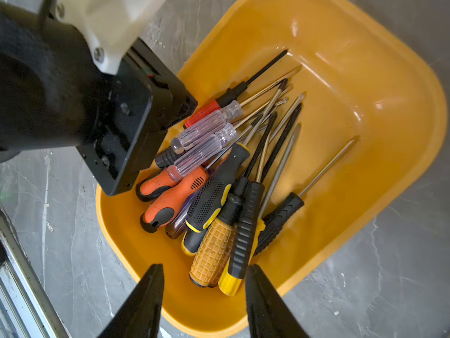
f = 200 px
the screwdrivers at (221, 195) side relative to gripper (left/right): right
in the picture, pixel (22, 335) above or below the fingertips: below
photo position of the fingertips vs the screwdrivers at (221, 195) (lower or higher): lower
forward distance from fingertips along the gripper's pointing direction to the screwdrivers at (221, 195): 8.1 cm
